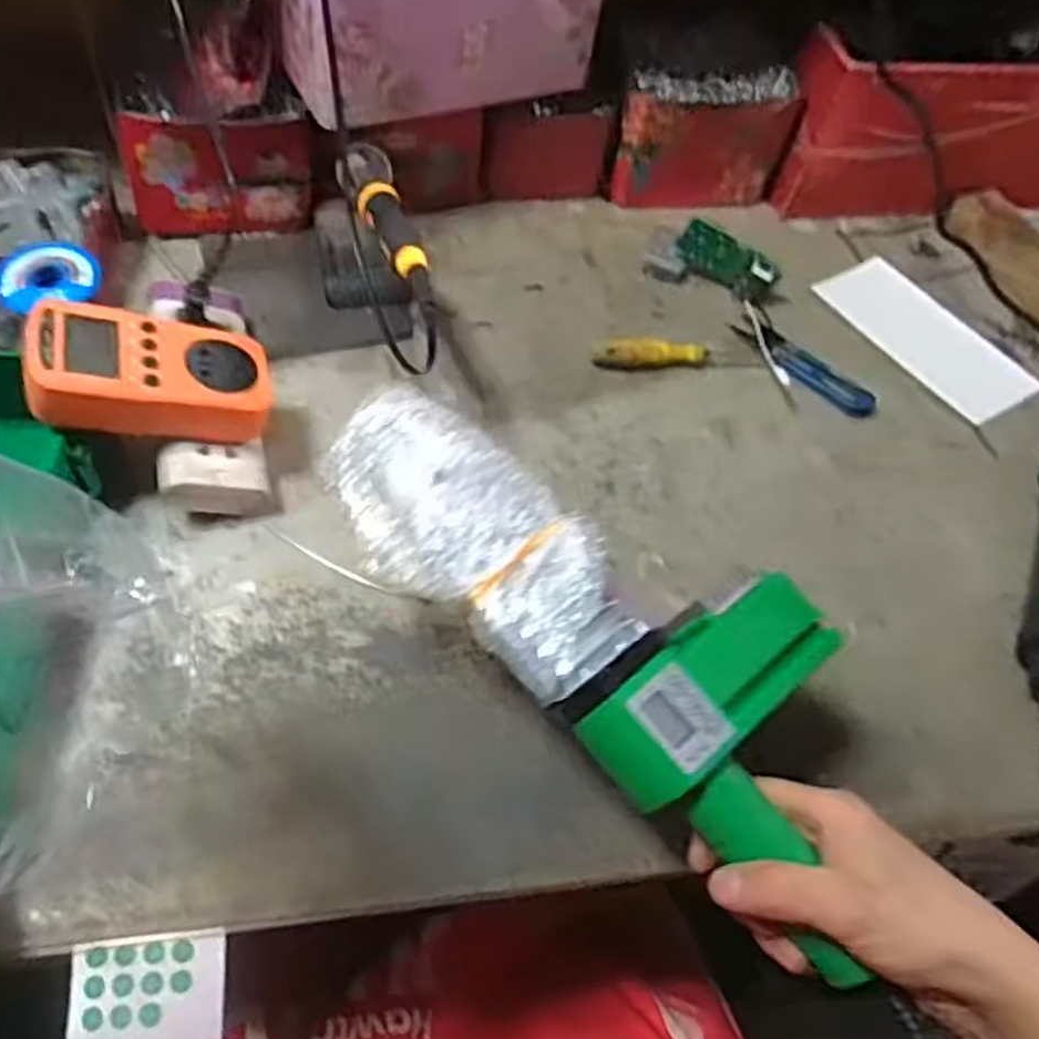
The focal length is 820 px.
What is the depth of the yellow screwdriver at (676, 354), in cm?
56.8
